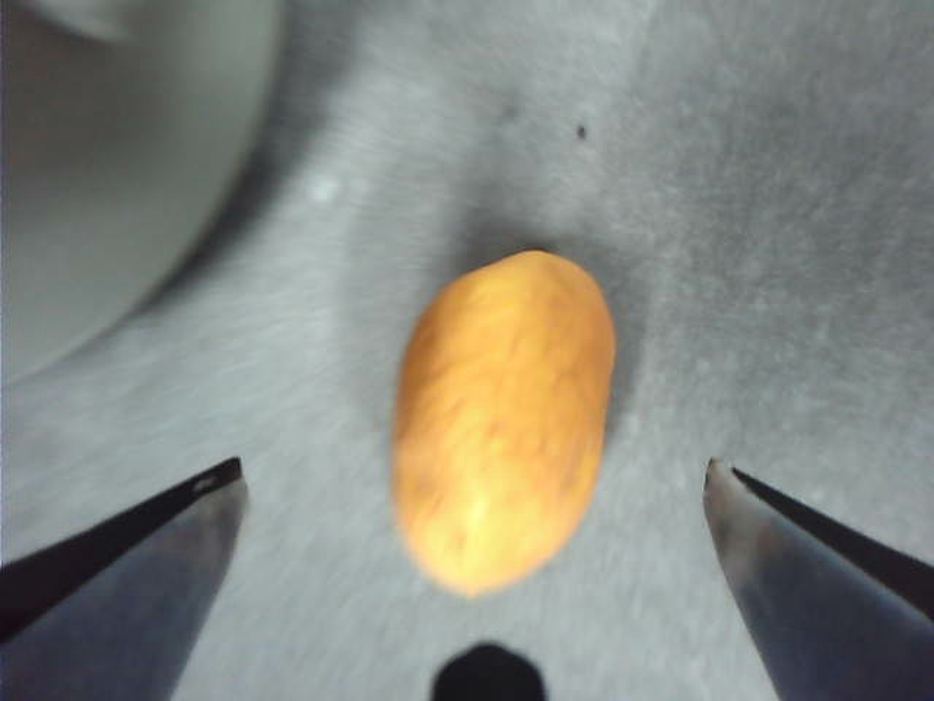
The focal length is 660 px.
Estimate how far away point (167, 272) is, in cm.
19.6
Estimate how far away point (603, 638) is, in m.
0.21
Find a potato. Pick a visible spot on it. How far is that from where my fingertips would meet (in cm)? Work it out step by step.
Where the fingertips would meet: at (478, 475), depth ~ 13.4 cm
Potato: at (502, 416), depth ~ 15.6 cm
Ahead = object depth - fingertip depth = 15.6 - 13.4 = 2.2 cm
Right of the fingertips ~ 0.6 cm
Down from the fingertips ~ -1.0 cm
Distance = sqrt(ahead**2 + right**2 + down**2) = sqrt(2.2**2 + 0.6**2 + (-1.0)**2) = 2.5 cm
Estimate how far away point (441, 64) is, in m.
0.22
